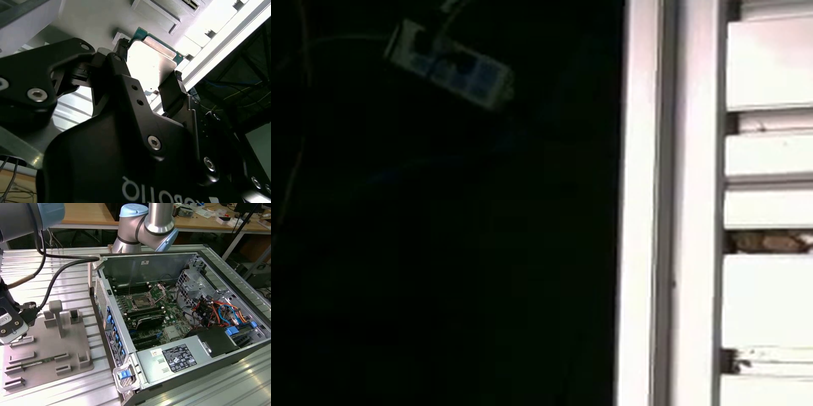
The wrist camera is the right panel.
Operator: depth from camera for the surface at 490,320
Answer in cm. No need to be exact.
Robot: 112 centimetres
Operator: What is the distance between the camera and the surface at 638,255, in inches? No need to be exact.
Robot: 10 inches
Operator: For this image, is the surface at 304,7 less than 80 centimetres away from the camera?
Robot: no
